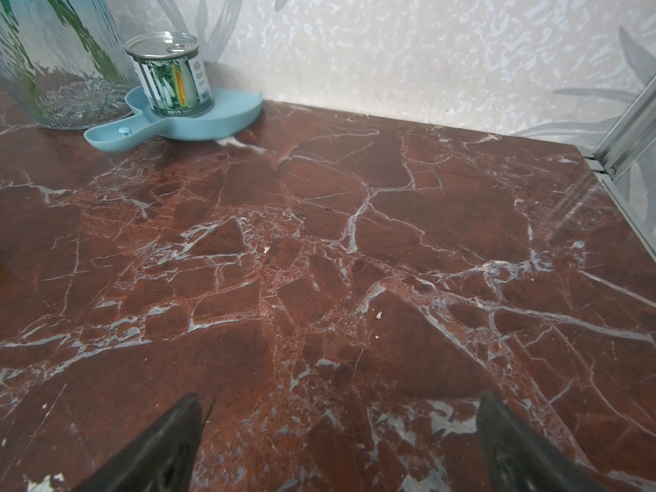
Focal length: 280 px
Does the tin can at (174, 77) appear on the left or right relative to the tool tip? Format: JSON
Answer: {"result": "left"}
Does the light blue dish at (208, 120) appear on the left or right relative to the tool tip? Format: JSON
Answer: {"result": "left"}
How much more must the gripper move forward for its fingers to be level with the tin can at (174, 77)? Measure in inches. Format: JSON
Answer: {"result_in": 11}
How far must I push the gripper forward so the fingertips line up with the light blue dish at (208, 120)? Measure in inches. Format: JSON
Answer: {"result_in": 10}
